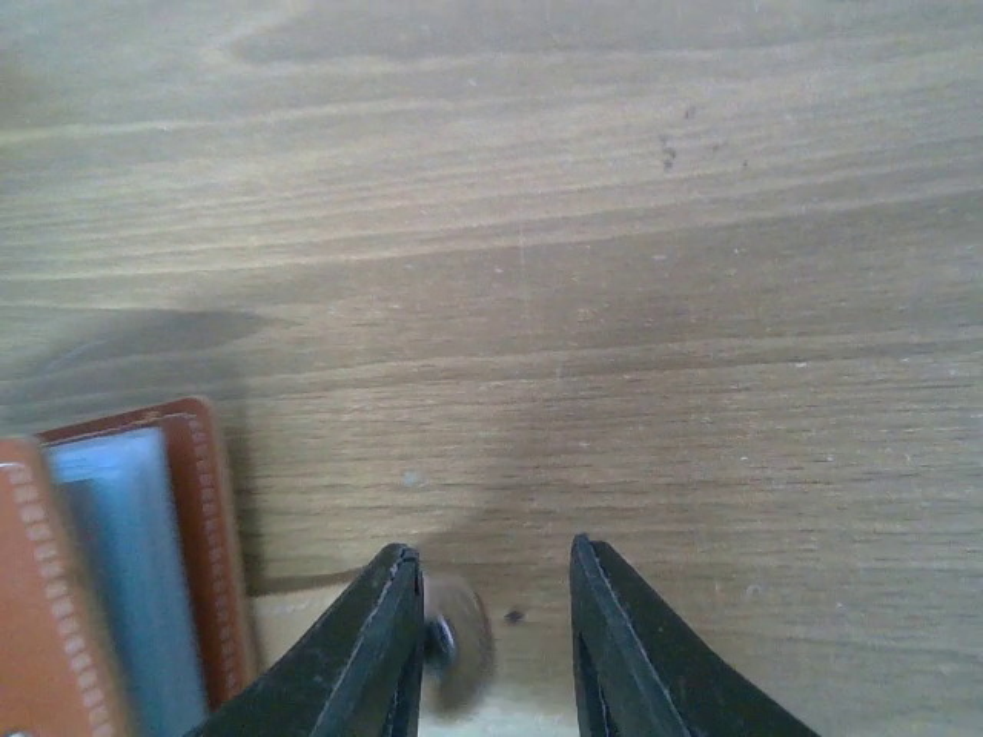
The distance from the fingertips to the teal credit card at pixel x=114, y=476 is 64 mm.
